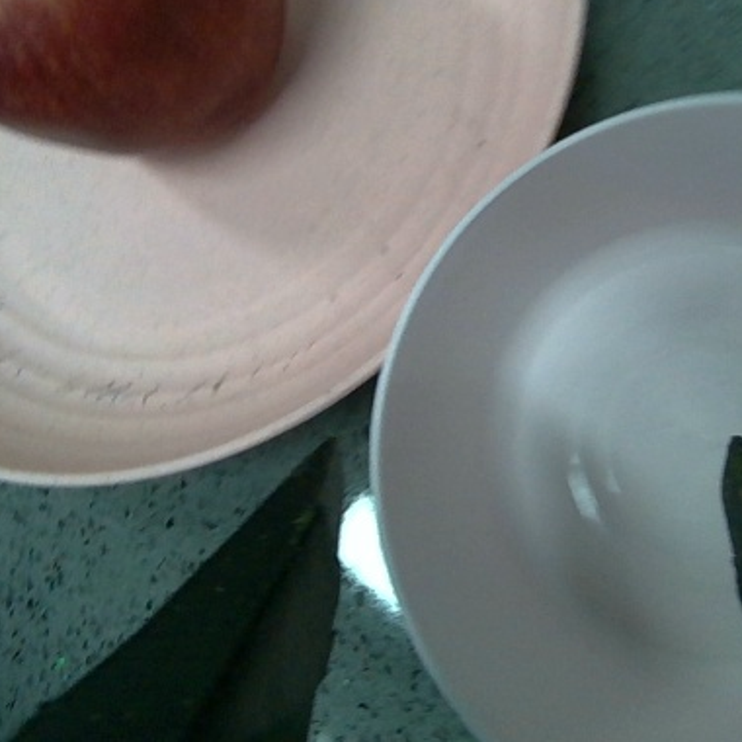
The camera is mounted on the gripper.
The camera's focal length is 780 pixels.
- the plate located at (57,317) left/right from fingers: Left: 12 centimeters
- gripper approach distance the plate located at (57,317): 10 centimeters
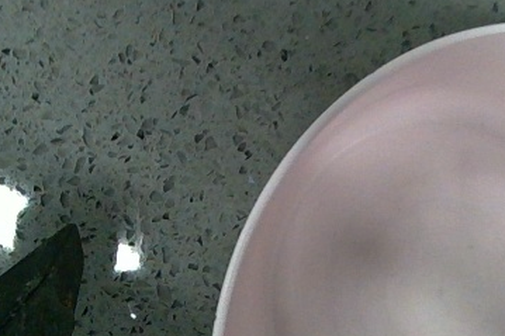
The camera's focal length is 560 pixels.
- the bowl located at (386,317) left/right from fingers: Right: 2 centimeters
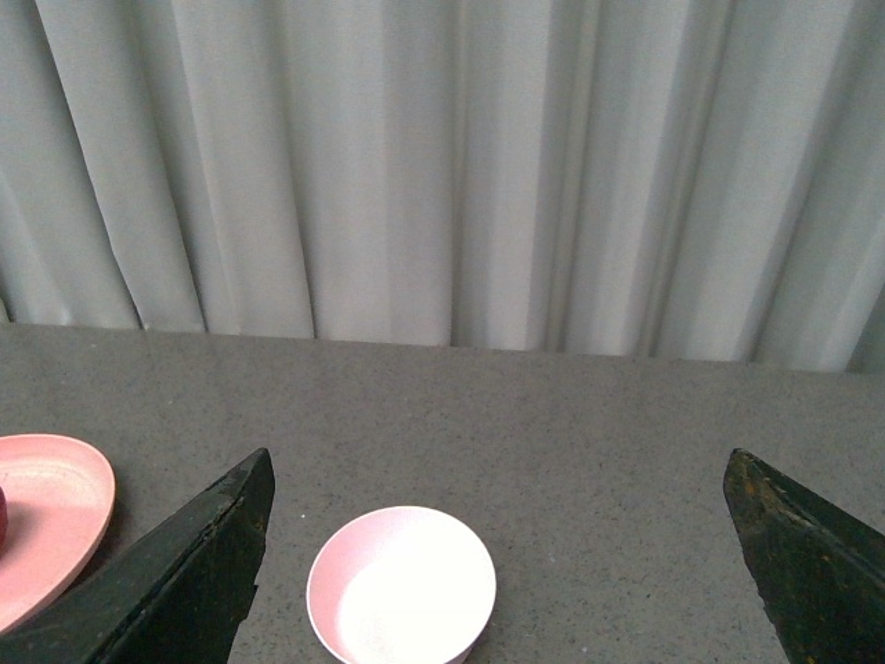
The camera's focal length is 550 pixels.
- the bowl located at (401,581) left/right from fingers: Left: 4 centimeters
